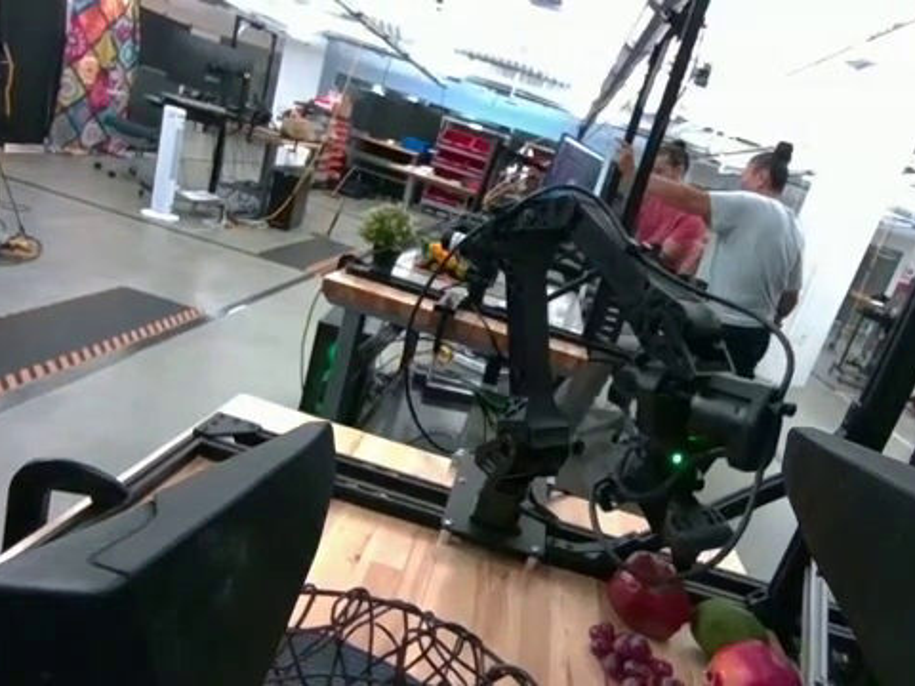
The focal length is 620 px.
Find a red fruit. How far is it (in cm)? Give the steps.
Location: (650, 603)
Edges: (628, 571), (677, 629)
Span in the image = √((677 - 628)² + (629 - 571)²) = 76 px
Physical span ≈ 7.6 cm
Distance = focal length · physical span / span in the image = 620 · 7.6 / 76 = 62.0 cm
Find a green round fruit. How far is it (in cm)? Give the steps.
Location: (727, 625)
Edges: (692, 634), (752, 614)
Span in the image = √((752 - 692)² + (634 - 614)²) = 63 px
Physical span ≈ 6.7 cm
Distance = focal length · physical span / span in the image = 620 · 6.7 / 63 = 65.9 cm
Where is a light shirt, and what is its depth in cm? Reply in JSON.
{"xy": [752, 256], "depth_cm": 230.0}
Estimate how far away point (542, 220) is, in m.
0.69
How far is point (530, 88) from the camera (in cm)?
533.5
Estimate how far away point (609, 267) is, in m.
0.66
